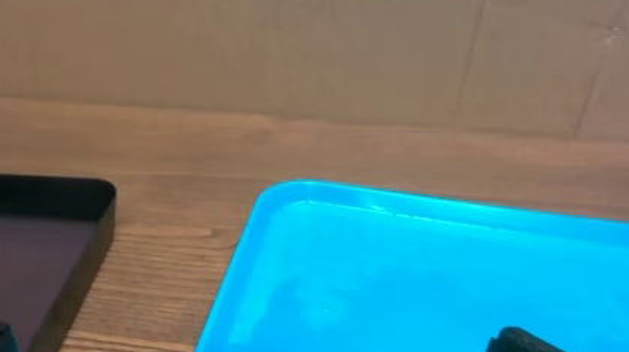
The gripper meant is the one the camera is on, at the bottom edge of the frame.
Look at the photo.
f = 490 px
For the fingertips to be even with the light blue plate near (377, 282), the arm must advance 212 millimeters.
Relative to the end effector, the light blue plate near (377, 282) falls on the right.
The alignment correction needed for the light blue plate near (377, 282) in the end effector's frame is 89 millimeters right and 151 millimeters down.
